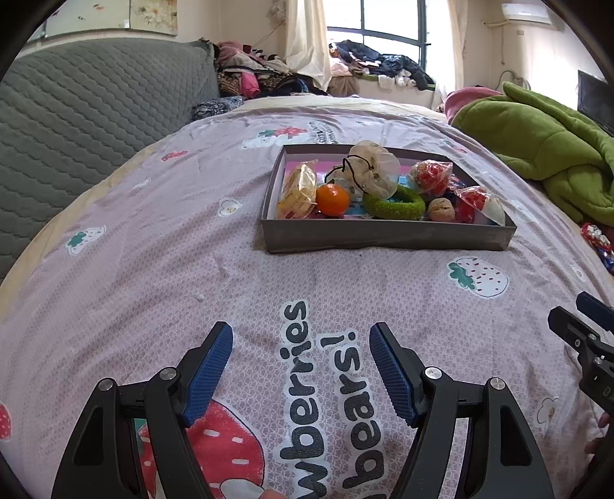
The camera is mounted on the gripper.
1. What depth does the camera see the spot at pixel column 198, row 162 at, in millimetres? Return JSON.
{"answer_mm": 396}
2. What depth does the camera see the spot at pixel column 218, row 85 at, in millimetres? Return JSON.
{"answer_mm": 1256}
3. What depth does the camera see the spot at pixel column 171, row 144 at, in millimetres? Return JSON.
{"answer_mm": 520}
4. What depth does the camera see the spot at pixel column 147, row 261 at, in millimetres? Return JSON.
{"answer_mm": 202}
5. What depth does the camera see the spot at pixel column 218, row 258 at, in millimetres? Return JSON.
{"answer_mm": 209}
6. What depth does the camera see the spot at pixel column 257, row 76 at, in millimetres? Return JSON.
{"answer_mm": 1382}
